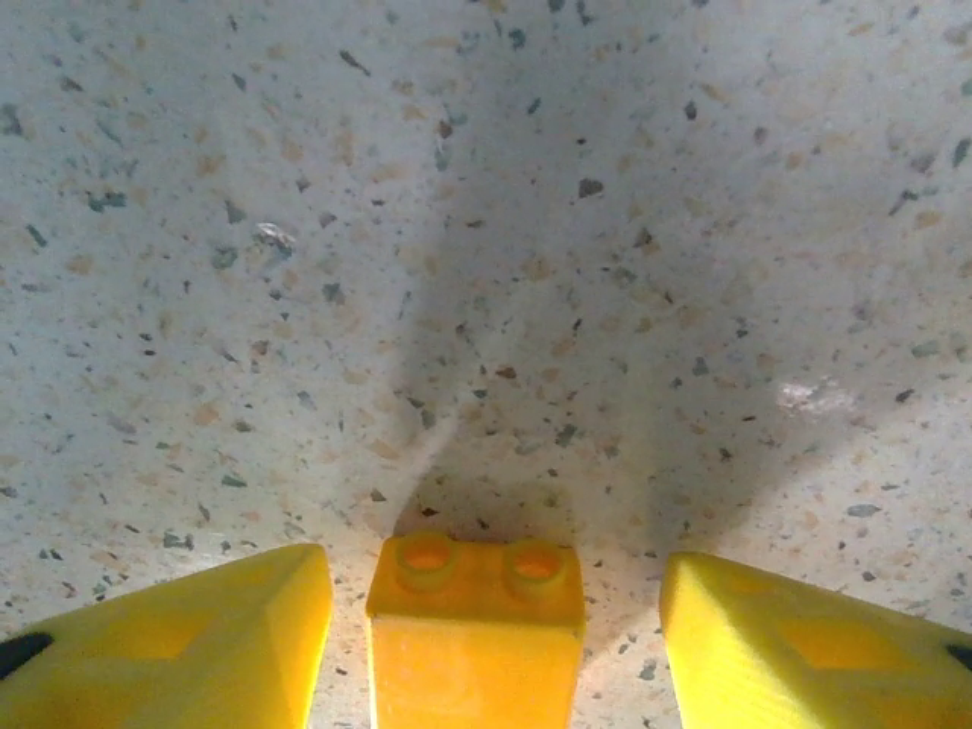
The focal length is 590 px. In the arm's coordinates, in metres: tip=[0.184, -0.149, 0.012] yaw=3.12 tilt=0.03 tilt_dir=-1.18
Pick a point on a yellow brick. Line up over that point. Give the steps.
Yellow brick: pixel (474, 623)
Going straight down, the gripper lands at: (493, 580)
Offset right in the image: about -0.003 m
Offset up in the image: about 0.002 m
Image right, in the arm's axes = (cos(yaw), sin(yaw)) = (cos(3.12), sin(3.12)) = (-1.000, 0.022)
Image up, in the arm's axes = (-sin(yaw), cos(yaw)) = (-0.022, -1.000)
Move = offset right * image right + offset up * image up = -0.003 * (-1.000, 0.022) + 0.002 * (-0.022, -1.000) = (0.003, -0.002) m
Target = tip + move = (0.184, -0.149) + (0.003, -0.002) = (0.187, -0.151) m
Length of the move = sqrt(0.003^2 + (-0.002)^2) = 0.004 m
Already lined up (within 0.02 m)? 0.004 < 0.02, so yes
